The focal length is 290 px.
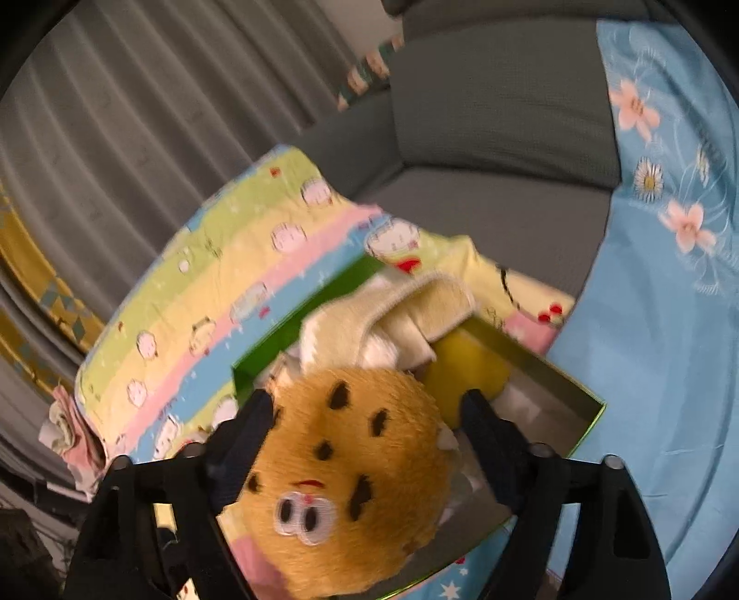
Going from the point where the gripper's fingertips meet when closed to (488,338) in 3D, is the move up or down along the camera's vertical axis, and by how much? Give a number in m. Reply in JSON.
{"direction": "up", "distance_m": 0.021}

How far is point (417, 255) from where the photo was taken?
0.393 metres

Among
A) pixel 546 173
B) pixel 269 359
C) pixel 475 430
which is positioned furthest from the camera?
pixel 546 173

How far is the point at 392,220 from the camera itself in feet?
1.615

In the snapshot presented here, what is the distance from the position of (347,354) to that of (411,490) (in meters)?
0.092

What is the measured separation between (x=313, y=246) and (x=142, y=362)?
0.531 metres

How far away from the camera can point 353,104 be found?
0.700 metres

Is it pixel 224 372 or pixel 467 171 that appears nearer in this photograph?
pixel 224 372

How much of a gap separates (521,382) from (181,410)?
53.3 cm

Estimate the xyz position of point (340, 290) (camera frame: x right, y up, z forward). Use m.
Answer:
(-0.030, 0.028, 0.312)

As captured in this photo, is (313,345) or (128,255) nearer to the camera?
(313,345)

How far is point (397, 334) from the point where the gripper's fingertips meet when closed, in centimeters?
7.9

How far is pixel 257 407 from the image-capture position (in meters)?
0.093

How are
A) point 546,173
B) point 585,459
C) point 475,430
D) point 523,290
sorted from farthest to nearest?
point 546,173
point 523,290
point 585,459
point 475,430

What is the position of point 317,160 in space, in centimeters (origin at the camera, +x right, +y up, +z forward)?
(-12.2, 37.7, 61.1)

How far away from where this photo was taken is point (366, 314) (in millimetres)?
176

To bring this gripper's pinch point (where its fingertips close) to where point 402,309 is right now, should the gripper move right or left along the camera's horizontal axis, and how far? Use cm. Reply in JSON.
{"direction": "right", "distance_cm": 2.5}

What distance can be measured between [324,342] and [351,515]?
12.3 cm

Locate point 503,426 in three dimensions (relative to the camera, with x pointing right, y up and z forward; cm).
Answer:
(4.4, -3.5, 7.9)

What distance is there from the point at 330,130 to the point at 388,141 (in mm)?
158

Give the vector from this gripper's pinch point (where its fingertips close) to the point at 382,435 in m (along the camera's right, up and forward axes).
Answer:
(0.006, -0.018, -0.007)

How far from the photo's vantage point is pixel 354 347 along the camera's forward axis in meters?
0.172

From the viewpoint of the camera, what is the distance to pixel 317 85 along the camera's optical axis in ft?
2.946

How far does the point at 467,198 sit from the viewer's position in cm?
45.8

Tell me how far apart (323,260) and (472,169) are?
362 millimetres

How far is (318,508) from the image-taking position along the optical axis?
0.343ft
